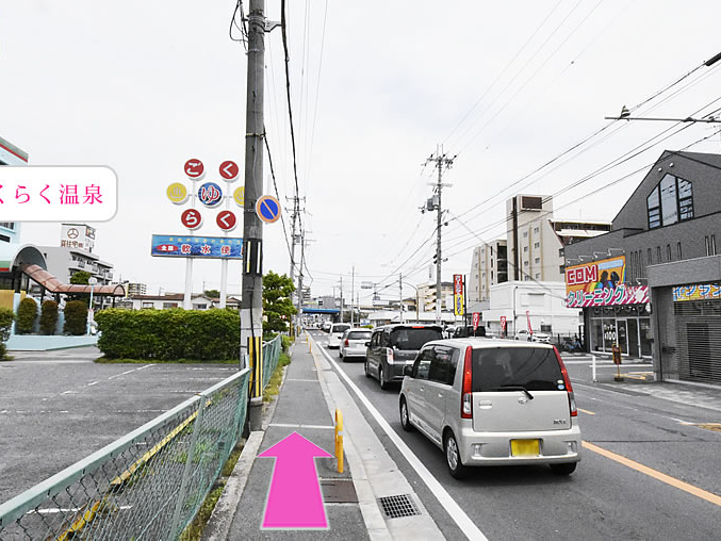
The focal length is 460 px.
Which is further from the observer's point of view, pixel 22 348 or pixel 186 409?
pixel 22 348

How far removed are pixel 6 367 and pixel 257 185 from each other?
15.6 m

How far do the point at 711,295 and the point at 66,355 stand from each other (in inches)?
1093

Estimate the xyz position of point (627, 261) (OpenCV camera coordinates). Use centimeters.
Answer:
(1684, -57, 2929)

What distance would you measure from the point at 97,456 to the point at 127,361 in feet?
64.4

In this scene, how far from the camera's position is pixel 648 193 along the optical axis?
97.6 ft

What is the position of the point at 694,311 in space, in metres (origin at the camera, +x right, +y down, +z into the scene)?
(11.11, 1.36, 15.47)

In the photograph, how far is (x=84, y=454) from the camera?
21.7 feet

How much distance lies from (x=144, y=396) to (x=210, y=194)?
1628cm

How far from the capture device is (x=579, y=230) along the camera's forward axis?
74645 millimetres

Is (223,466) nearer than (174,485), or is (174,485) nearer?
(174,485)

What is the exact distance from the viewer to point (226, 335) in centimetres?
2022

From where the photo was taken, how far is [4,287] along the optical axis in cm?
3034

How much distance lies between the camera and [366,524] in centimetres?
440

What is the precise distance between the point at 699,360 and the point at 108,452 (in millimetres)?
18557

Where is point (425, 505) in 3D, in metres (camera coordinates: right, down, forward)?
(0.70, 2.53, 4.97)

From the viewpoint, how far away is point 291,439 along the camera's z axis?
736 cm

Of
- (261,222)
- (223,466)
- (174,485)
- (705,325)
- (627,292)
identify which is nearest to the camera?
(174,485)

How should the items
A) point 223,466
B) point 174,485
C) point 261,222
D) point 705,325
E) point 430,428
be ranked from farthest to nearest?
1. point 705,325
2. point 261,222
3. point 430,428
4. point 223,466
5. point 174,485

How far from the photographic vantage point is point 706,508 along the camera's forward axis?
4933mm

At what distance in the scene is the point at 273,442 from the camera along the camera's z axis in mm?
7113

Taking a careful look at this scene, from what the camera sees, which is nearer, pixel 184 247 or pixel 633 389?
pixel 633 389

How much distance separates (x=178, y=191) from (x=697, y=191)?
29.4 m
